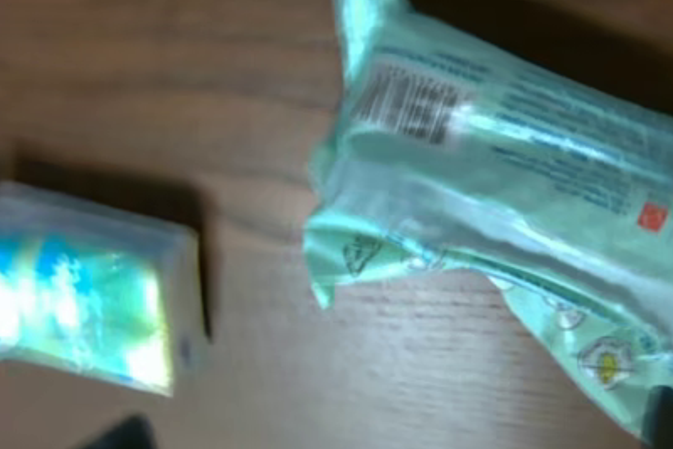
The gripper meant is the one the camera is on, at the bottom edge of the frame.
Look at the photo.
[request] Looking at the image, does the packet located at (76, 268) sit to the right of the end effector?
(1) Yes
(2) No
[reply] (2) No
[request] How far is it, along the gripper's heading, from the fingertips to the packet located at (76, 268)?
(1) 2.9 in
(2) 5.6 in
[reply] (1) 2.9 in
